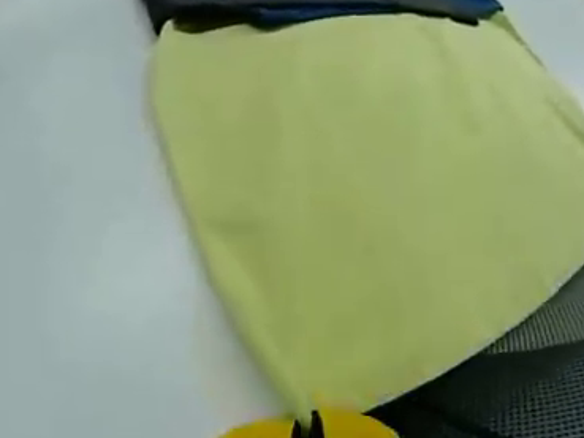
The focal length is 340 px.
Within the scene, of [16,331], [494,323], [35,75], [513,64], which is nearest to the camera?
[16,331]

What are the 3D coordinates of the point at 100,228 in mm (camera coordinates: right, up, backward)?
(-86, -2, -134)

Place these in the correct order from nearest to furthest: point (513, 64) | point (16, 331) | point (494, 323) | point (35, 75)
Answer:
1. point (16, 331)
2. point (494, 323)
3. point (35, 75)
4. point (513, 64)

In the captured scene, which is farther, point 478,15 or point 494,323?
point 478,15

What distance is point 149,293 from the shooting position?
12.7cm

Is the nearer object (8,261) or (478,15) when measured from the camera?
(8,261)

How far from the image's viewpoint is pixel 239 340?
0.12 m

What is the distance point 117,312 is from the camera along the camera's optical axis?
0.12m

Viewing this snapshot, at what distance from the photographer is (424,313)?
0.14m

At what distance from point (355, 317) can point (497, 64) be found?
0.25m

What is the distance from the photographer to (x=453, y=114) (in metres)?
0.19

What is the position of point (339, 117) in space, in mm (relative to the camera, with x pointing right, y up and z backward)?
(25, 54, -171)

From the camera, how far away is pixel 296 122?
16.6 cm

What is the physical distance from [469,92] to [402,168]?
9.9 centimetres

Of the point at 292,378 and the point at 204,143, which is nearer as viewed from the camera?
the point at 292,378

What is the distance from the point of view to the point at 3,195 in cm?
13.4

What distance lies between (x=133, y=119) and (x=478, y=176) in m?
0.19

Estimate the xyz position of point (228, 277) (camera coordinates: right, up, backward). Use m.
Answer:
(-0.026, -0.023, -0.133)

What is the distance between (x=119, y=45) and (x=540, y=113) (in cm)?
31.7

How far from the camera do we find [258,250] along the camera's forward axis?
0.455ft

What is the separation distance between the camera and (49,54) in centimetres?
17.7

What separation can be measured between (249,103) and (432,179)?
10.3 centimetres

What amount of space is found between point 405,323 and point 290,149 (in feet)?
0.32
